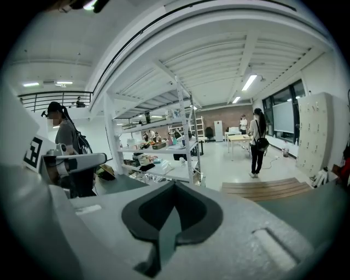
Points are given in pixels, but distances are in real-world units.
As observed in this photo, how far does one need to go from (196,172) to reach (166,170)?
0.608 metres

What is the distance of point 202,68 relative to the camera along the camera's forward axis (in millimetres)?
1786

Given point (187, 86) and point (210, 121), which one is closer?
point (187, 86)

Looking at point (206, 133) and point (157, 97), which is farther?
point (206, 133)

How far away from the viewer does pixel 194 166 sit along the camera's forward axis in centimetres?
147.4

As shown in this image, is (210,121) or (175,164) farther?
(210,121)

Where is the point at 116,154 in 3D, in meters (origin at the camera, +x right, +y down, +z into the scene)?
(-1.574, 0.360, 1.904)

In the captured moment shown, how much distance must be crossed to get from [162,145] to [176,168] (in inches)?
19.62

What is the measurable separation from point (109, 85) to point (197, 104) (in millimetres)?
4352

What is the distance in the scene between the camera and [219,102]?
482.2 cm

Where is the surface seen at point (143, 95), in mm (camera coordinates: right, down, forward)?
(-1343, -1808, 2972)

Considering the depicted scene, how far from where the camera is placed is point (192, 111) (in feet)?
4.618

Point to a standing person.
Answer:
[257, 143]

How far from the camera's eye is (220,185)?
1563 mm

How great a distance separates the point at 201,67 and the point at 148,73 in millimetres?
1422

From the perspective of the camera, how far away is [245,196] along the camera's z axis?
0.933 m

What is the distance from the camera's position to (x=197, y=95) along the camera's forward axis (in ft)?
12.298

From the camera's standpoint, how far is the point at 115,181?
5.529 feet
